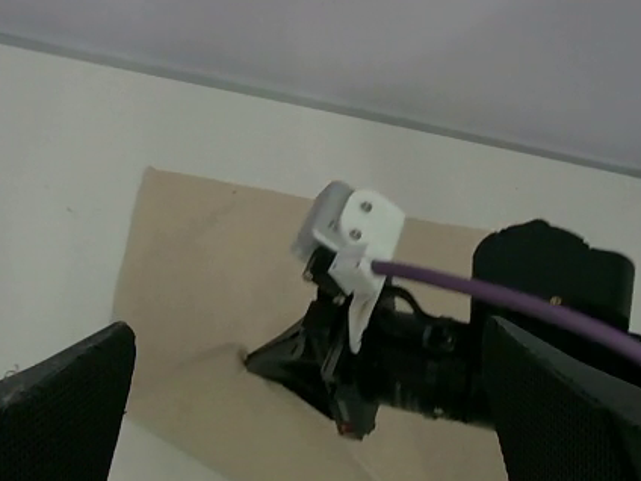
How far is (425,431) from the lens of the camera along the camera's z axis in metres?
0.63

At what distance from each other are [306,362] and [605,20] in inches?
26.15

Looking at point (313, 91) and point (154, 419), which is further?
point (313, 91)

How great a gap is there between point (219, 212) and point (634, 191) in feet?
2.33

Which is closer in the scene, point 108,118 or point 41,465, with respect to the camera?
point 41,465

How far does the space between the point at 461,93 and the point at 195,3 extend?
39.7 cm

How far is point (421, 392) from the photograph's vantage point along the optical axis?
323 mm

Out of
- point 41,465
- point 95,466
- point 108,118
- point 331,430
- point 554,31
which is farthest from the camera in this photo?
point 554,31

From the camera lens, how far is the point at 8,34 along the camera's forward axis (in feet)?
2.37

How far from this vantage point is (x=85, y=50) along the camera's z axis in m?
0.75

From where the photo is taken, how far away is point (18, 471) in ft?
0.29

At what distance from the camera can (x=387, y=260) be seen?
0.946 feet

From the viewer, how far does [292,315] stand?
0.65 metres

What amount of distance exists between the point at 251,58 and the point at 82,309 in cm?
40.2

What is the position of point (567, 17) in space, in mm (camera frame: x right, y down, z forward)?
(319, -288, 771)

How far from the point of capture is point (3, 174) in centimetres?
61.7

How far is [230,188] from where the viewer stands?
2.316 feet

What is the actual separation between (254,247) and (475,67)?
0.41 metres

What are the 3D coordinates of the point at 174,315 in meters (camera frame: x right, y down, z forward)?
(-0.148, 0.076, 0.600)

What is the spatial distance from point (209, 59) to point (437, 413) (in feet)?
1.99

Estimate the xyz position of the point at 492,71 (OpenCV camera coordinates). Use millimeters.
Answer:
(241, -237, 842)

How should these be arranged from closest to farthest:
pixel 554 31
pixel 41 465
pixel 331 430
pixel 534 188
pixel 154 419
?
pixel 41 465
pixel 154 419
pixel 331 430
pixel 554 31
pixel 534 188

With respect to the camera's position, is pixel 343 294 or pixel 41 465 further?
pixel 343 294
